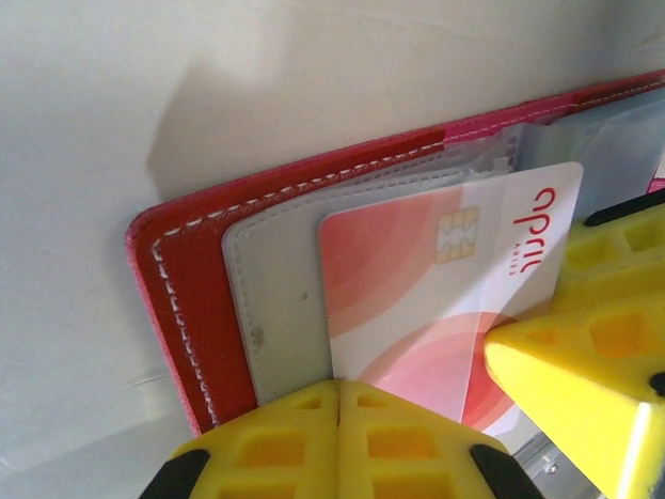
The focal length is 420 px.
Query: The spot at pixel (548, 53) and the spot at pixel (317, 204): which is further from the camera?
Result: The spot at pixel (548, 53)
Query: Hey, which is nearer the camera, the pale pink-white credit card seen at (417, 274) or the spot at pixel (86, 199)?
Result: The spot at pixel (86, 199)
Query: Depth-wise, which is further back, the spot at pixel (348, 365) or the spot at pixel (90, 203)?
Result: The spot at pixel (348, 365)
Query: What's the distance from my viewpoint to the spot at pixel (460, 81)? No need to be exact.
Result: Approx. 8 cm
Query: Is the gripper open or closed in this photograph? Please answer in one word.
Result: Open
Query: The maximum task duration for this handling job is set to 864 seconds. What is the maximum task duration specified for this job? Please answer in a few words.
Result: 864 seconds
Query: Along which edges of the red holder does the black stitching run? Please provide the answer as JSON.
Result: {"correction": "The stitching on the red holder is white, not black.", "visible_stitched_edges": ["top", "left"]}
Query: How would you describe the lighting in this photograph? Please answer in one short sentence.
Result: The lighting is bright but uneven, with shadows cast across the pale surface.
